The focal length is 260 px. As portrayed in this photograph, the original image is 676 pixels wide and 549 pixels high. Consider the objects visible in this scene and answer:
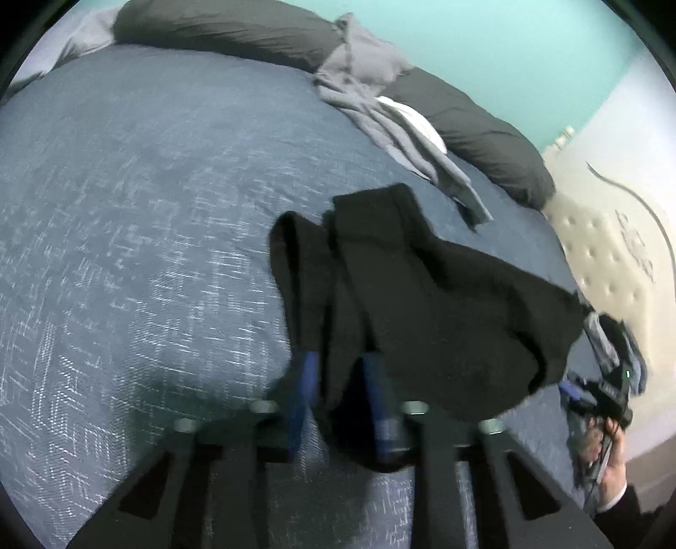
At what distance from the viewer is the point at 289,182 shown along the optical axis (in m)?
0.22

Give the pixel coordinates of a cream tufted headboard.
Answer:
(609, 253)

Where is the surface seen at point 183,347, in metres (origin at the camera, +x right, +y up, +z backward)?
(-0.076, -0.029, -0.109)

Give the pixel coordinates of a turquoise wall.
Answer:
(485, 38)

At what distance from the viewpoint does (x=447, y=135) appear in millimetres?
675

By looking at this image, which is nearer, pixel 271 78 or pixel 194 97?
pixel 194 97

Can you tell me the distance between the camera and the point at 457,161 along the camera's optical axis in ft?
2.31

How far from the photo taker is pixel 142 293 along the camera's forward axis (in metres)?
0.11

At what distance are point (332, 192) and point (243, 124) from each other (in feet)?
0.48

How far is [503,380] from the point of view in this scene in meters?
0.18

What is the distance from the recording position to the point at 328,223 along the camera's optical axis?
0.21 metres

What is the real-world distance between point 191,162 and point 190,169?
0.46 inches

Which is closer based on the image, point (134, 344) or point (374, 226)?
point (134, 344)

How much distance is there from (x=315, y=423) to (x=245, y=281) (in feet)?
0.29

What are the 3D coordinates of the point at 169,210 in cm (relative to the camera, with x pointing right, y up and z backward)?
(-11.6, 5.3, -14.5)

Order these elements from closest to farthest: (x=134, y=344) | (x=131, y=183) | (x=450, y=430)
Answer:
(x=450, y=430)
(x=134, y=344)
(x=131, y=183)

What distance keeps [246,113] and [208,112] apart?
5.3 centimetres

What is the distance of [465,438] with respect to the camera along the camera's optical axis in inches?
2.37

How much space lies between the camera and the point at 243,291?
0.14 meters

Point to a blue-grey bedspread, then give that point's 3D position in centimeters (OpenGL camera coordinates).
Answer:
(140, 220), at (-13.1, 4.4, -13.0)
